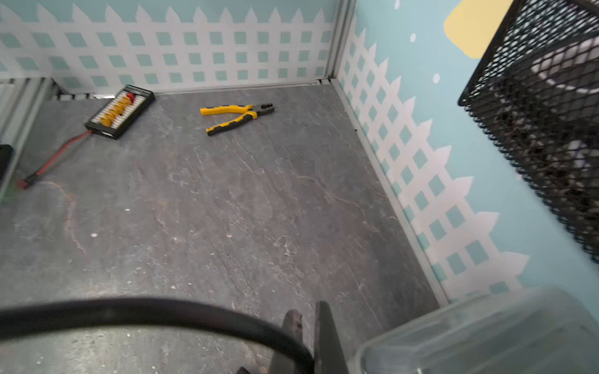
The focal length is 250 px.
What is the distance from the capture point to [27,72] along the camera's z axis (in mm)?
589

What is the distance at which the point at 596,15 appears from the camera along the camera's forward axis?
12.0 centimetres

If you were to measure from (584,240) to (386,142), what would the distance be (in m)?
0.468

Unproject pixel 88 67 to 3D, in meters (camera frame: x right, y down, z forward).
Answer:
(-0.511, -0.270, 0.612)

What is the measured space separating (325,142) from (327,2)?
33.8 centimetres

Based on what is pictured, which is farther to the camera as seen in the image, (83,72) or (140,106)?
(83,72)

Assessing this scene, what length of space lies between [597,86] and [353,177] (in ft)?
1.388

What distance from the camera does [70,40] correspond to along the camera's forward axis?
0.563 meters

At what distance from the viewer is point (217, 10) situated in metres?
0.590

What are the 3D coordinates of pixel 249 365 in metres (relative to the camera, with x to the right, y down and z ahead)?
(-0.071, 0.237, 0.358)

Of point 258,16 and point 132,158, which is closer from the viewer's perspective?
point 132,158

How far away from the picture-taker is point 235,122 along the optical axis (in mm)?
584

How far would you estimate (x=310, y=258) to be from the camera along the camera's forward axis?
45.1 centimetres

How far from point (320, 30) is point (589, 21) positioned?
2.136ft

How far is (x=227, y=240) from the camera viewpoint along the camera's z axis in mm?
450

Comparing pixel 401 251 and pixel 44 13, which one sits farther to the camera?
pixel 44 13

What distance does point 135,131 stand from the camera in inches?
21.90
